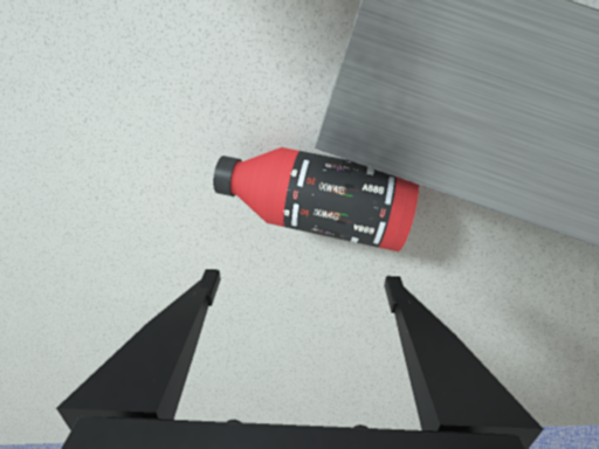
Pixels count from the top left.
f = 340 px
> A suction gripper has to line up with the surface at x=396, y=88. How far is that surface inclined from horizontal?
~0°
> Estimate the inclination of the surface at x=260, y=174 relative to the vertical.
~44°
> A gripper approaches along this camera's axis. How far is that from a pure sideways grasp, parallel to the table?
~60°
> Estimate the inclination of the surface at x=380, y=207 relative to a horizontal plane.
~24°
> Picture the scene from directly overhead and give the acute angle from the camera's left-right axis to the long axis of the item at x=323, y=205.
~8°
